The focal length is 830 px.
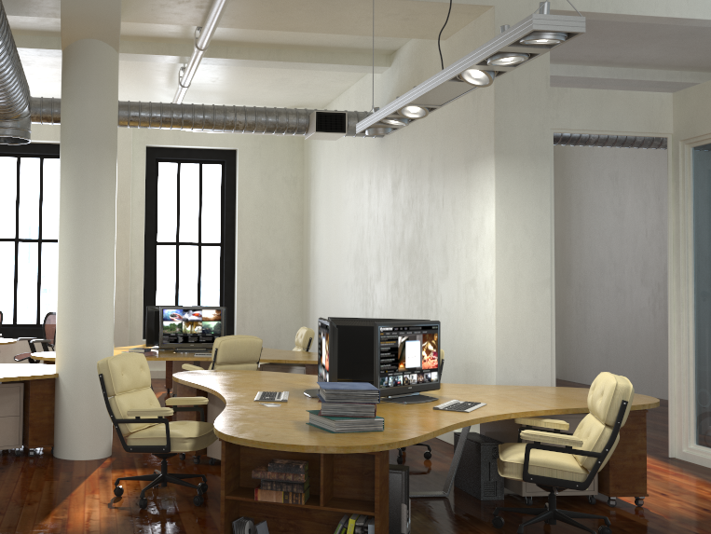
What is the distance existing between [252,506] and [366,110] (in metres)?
7.51

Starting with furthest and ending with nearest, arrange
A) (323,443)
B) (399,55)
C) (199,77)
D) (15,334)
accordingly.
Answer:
(15,334) → (199,77) → (399,55) → (323,443)

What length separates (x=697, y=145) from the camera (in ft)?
26.9

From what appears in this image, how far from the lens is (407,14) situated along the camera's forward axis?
8.03 meters

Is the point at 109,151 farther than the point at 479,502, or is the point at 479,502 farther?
the point at 109,151

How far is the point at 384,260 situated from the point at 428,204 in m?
1.47

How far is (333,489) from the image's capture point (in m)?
4.57

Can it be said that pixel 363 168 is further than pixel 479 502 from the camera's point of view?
Yes

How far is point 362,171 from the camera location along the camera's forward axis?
450 inches

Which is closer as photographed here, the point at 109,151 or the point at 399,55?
the point at 109,151

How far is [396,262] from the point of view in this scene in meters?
10.2

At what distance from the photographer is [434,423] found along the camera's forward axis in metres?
4.95

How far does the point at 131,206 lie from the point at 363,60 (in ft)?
17.1

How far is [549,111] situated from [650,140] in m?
4.18

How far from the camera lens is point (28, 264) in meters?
19.2

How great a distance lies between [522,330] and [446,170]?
192 centimetres

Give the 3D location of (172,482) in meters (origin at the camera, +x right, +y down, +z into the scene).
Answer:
(-1.28, 1.53, 5.74)

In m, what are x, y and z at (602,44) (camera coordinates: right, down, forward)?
(2.84, -2.61, 10.33)

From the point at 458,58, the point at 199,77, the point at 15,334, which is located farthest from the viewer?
the point at 15,334

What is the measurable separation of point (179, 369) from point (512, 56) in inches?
290

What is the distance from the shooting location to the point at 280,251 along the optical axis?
46.9ft

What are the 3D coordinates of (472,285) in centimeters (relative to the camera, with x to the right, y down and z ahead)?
(109, 18, 824)

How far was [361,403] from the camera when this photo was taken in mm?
4562
